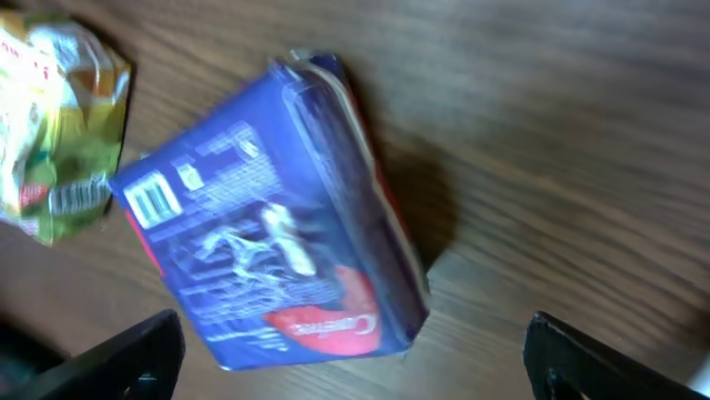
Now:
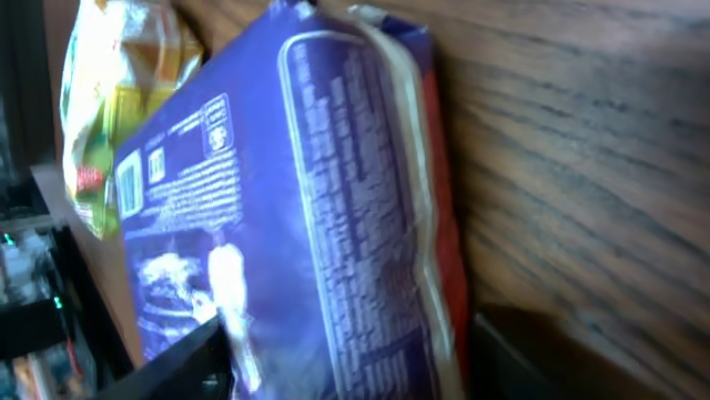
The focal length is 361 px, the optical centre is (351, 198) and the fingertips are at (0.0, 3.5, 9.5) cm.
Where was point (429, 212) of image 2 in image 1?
[370, 159]
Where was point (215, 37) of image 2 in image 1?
[141, 54]
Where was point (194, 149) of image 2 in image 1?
[228, 159]
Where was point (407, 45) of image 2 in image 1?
[334, 72]
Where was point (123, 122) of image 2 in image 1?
[66, 138]
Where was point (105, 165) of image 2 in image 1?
[49, 178]
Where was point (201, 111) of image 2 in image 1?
[229, 136]
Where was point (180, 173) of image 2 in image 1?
[219, 176]
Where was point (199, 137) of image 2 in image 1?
[232, 151]
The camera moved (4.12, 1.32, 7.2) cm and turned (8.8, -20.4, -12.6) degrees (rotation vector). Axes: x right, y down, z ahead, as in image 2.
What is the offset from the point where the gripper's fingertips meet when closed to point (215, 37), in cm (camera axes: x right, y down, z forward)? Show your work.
Match in image 1: (141, 54)
Lens distortion: small
Corrected for the turn = (141, 54) rotated by (-8.8, 20.4, 12.6) degrees = (318, 104)
Parallax in x = 318 − 215 = 103 px
Pixels from centre = 318 − 351 = -33 px
Depth = (focal length × move right − pixels from centre × move ahead) ÷ parallax = (361 × 4.12 − (-33) × 7.2) ÷ 103 = (1487.32 − (-237.6)) ÷ 103 = 1724.92 ÷ 103 = 16.7 cm
Right of the camera = (x − centre x) × depth ÷ focal length = (215 − 351) × 16.7 ÷ 361 = -6.3 cm
Down from the camera = (y − centre y) × depth ÷ focal length = (37 − 198) × 16.7 ÷ 361 = -7.4 cm
Offset = (right, down, depth) − fingertips = (-6.3, -7.4, 16.7) − (0.0, 3.5, 9.5) = (-6.3, -10.9, 7.2) cm
Would closing now pinch that exact spot? no
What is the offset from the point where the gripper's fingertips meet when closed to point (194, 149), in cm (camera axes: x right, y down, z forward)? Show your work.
Match in image 1: (228, 159)
Lens distortion: small
Corrected for the turn = (228, 159) rotated by (-8.8, 20.4, 12.6) degrees = (365, 205)
Parallax in x = 365 − 194 = 171 px
Pixels from centre = 365 − 351 = 14 px
Depth = (focal length × move right − pixels from centre × move ahead) ÷ parallax = (361 × 4.12 − 14 × 7.2) ÷ 171 = (1487.32 − 100.8) ÷ 171 = 1386.52 ÷ 171 = 8.1 cm
Right of the camera = (x − centre x) × depth ÷ focal length = (194 − 351) × 8.1 ÷ 361 = -3.5 cm
Down from the camera = (y − centre y) × depth ÷ focal length = (149 − 198) × 8.1 ÷ 361 = -1.1 cm
Offset = (right, down, depth) − fingertips = (-3.5, -1.1, 8.1) − (0.0, 3.5, 9.5) = (-3.5, -4.6, -1.4) cm
Would closing now pinch that exact spot? no
